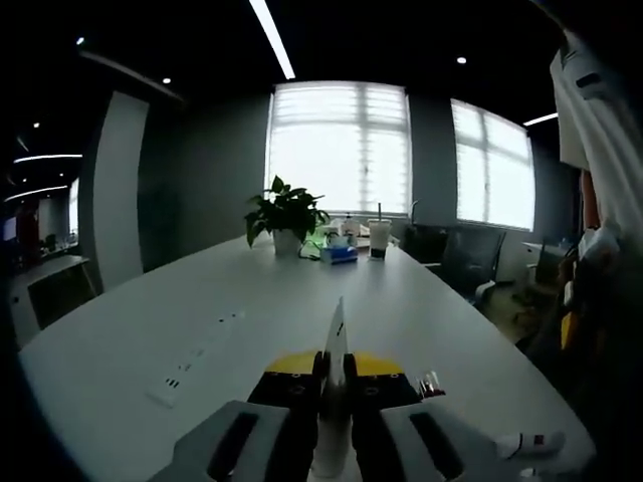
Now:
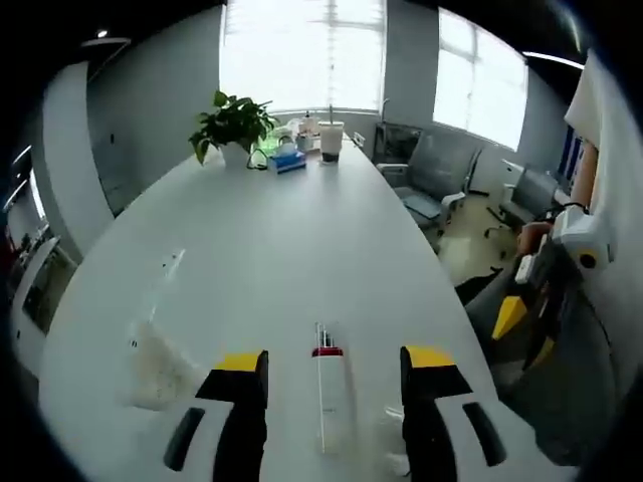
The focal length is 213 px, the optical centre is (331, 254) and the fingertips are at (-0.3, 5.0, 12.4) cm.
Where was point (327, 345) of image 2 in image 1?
[427, 390]
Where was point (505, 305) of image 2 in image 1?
[564, 323]
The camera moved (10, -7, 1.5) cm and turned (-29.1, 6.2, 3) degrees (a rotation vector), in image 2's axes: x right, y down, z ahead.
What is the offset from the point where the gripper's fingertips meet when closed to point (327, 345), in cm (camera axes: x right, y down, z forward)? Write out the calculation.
Same point in image 1: (427, 390)
Lens distortion: too large to triangulate
Depth ≈ 23.6 cm
Right of the camera ≈ -0.5 cm
Down from the camera ≈ 10.9 cm
Offset = (right, down, depth) − fingertips = (-0.5, 10.9, 23.6) − (-0.3, 5.0, 12.4) = (-0.2, 5.9, 11.2) cm
Is that point where the fingertips would close? no
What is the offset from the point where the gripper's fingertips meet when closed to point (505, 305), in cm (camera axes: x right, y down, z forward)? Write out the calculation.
Same point in image 1: (564, 323)
Lens distortion: too large to triangulate
Depth ≈ 16.3 cm
Right of the camera ≈ 18.4 cm
Down from the camera ≈ 5.5 cm
Offset = (right, down, depth) − fingertips = (18.4, 5.5, 16.3) − (-0.3, 5.0, 12.4) = (18.7, 0.5, 3.9) cm
Is that point where the fingertips would close? no
